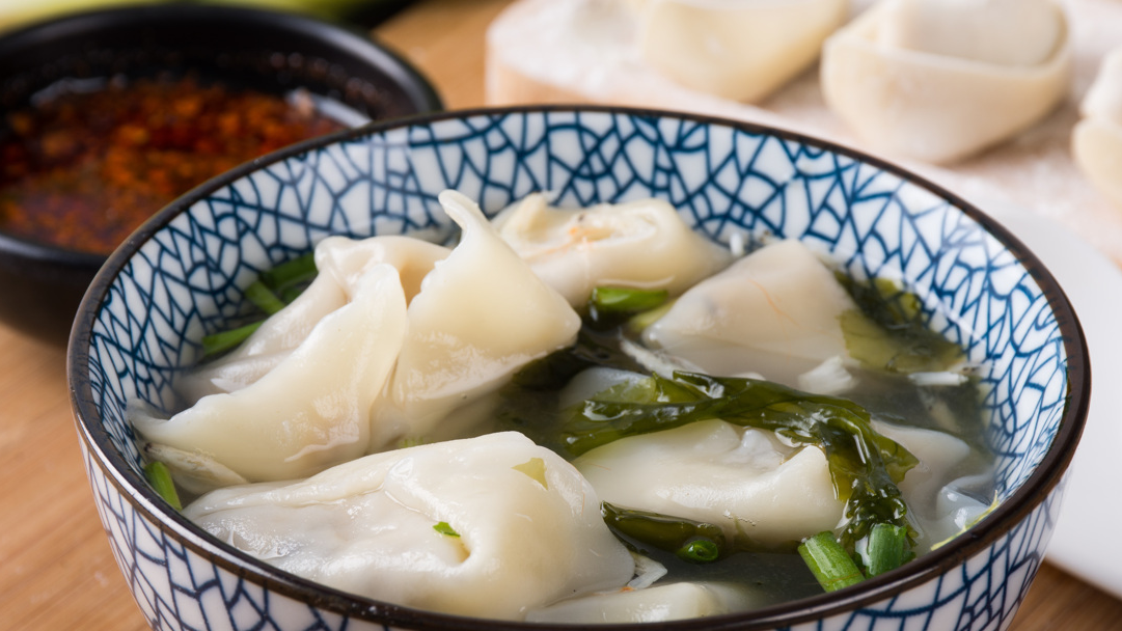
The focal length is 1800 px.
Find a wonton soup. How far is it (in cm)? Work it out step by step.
Location: (573, 420)
Opposite edges: (131, 415), (978, 427)
Apparent span = √((978 − 131)² + (427 − 415)²) = 847 px
Physical span ≈ 13.8 cm
Depth = focal length × physical span / apparent span = 1800 × 13.8 / 847 = 29.3 cm
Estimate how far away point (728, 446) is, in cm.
29.3
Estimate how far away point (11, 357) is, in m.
0.393
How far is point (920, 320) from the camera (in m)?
0.321
